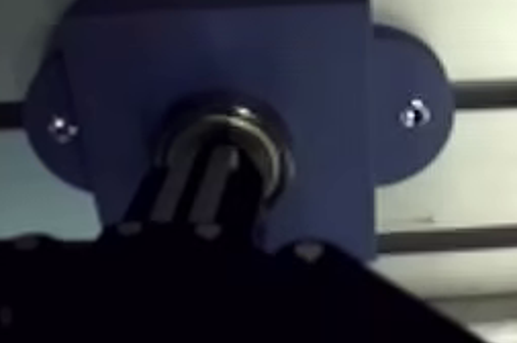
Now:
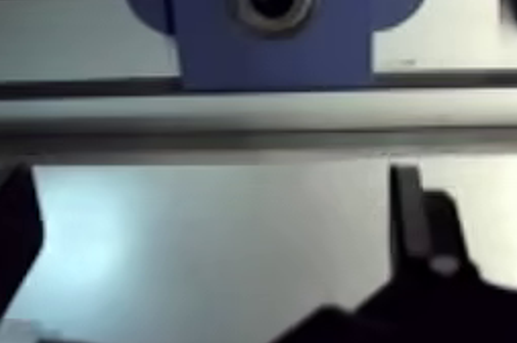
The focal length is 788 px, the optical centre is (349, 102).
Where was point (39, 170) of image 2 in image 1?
out of view
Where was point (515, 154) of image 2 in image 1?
out of view
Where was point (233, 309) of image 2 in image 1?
out of view
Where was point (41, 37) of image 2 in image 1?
out of view
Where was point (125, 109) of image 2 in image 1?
hidden
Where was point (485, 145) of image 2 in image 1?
out of view
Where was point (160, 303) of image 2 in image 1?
out of view
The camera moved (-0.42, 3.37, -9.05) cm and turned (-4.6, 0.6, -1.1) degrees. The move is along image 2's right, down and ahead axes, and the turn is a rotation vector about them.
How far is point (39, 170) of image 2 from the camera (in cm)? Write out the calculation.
Same point in image 1: out of view, so can't triangulate
Estimated depth ≈ 33.5 cm
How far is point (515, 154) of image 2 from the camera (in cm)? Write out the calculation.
Same point in image 1: out of view, so can't triangulate
Estimated depth ≈ 34.1 cm
